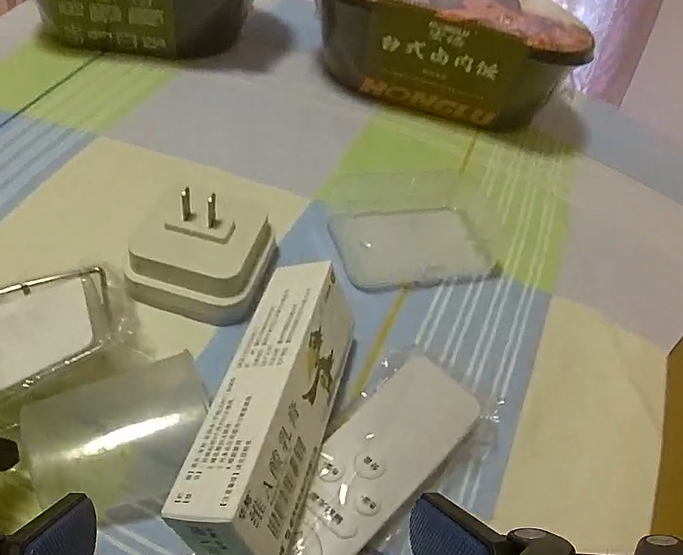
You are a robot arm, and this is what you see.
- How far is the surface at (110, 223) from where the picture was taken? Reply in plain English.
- The z-distance from the camera to the surface at (110, 223) is 12.1in.
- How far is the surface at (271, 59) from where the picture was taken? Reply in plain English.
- The z-distance from the camera to the surface at (271, 59) is 17.7in.
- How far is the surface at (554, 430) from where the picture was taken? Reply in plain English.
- The z-distance from the camera to the surface at (554, 430) is 10.5in.
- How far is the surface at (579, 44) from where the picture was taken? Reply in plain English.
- The z-distance from the camera to the surface at (579, 44) is 14.6in.
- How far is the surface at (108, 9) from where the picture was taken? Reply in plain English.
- The z-distance from the camera to the surface at (108, 9) is 15.5in.
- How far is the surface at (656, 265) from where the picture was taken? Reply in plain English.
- The z-distance from the camera to the surface at (656, 265) is 14.4in.
